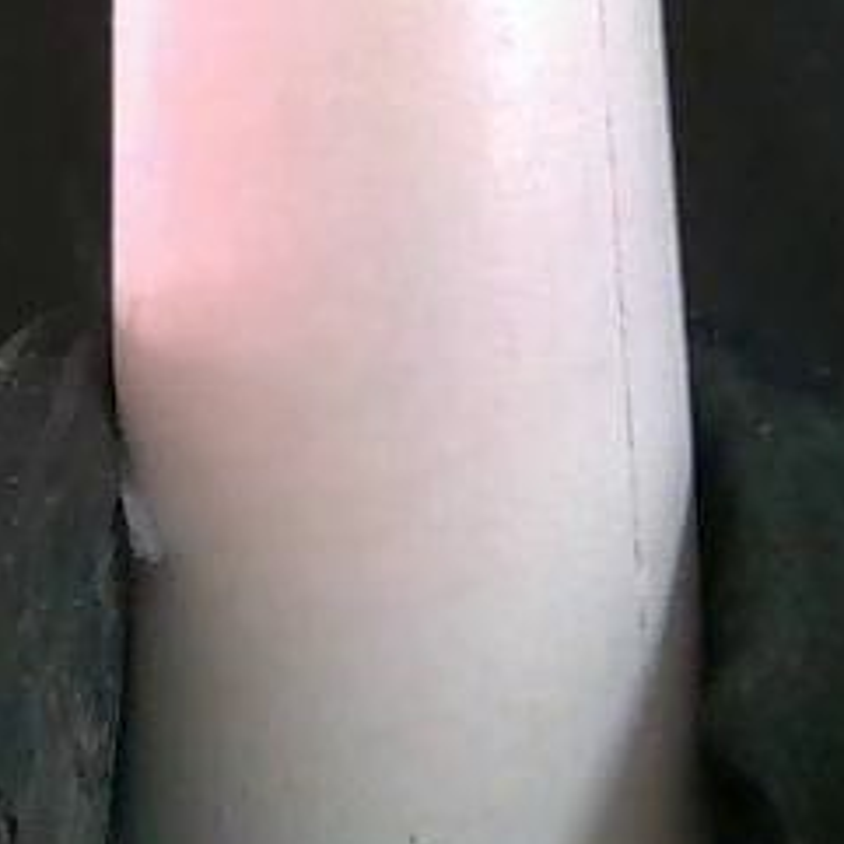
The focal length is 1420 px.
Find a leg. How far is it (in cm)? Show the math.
Position in the image: (376, 239)
Opposite edges: (113, 273), (677, 273)
Apparent size = 677 - 113 = 564 px
True size: about 3.3 cm
Distance = focal length * true size / apparent size = 1420 * 3.3 / 564 = 8.3 cm
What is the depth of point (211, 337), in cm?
8.0
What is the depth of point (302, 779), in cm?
7.3
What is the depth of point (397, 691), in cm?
7.2
